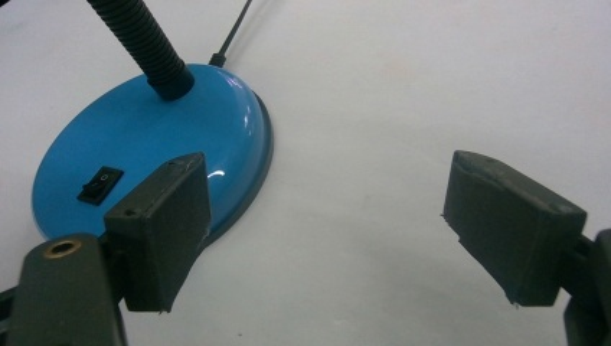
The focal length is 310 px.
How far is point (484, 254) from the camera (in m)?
0.08
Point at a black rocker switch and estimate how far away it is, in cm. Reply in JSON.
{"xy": [100, 186], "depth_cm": 15.6}
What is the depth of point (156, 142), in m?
0.17
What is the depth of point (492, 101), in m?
0.17
